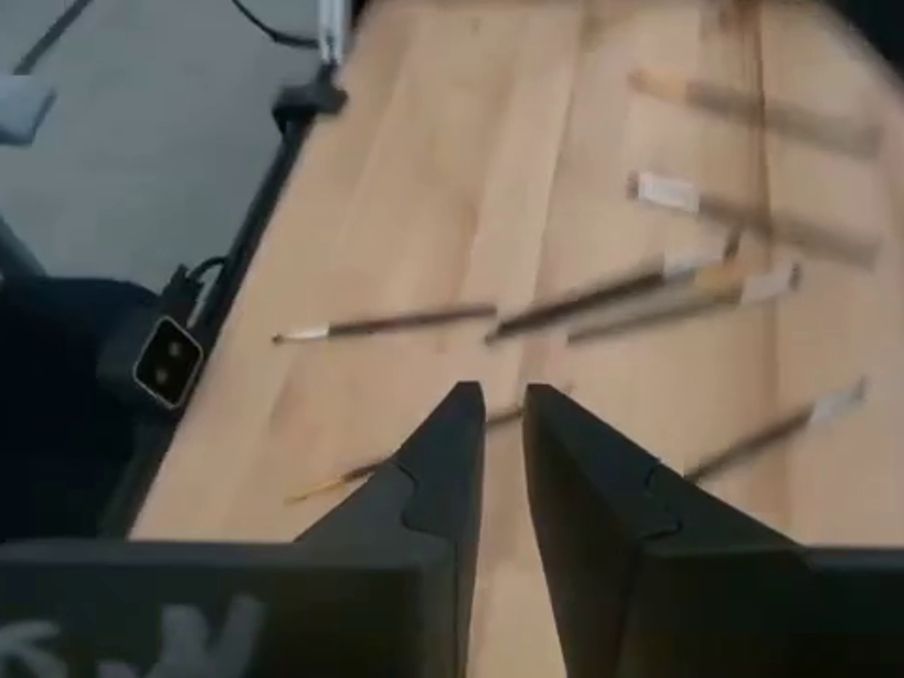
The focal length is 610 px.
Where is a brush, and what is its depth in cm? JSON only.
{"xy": [840, 134], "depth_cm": 40.5}
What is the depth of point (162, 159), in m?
1.724
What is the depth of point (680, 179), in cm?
40.4
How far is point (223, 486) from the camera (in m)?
0.340
